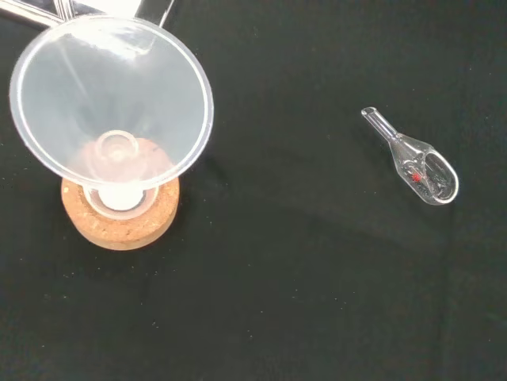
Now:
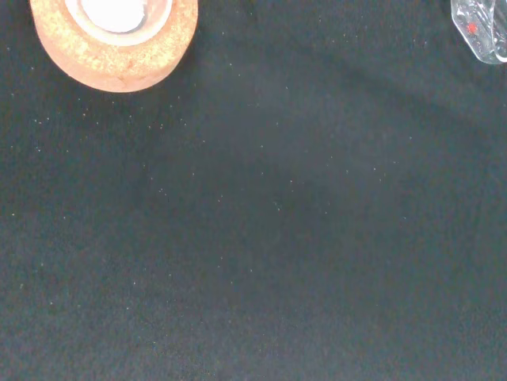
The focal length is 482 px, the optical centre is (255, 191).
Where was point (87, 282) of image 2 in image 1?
out of view
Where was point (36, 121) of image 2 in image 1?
[64, 275]
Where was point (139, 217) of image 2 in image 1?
[136, 346]
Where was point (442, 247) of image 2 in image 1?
[407, 367]
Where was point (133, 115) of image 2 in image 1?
[134, 266]
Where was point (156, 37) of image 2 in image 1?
[148, 211]
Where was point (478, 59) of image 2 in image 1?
[425, 201]
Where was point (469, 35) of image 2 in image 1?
[414, 183]
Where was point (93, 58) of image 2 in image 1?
[102, 230]
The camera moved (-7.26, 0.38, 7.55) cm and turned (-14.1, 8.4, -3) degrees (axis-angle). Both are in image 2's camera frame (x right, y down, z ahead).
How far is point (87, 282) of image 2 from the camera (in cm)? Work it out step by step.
Same point in image 1: out of view, so can't triangulate
Depth by eye: about 24.6 cm
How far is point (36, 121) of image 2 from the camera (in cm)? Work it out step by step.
Same point in image 1: (64, 275)
Lens distortion: small
Without the rotation = (64, 275) rotated by (14.1, -8.4, 3) degrees = (-22, 144)
Shift in x = -22 - 36 = -58 px
Pixels from centre = -22 - 255 = -277 px
Depth = (focal length * move right - pixels from centre * move ahead) / shift = (482 * (-7.26) - (-277) * 7.55) / (-58) = (-3499.32 - (-2091.35)) / (-58) = -1407.97 / (-58) = 24.3 cm
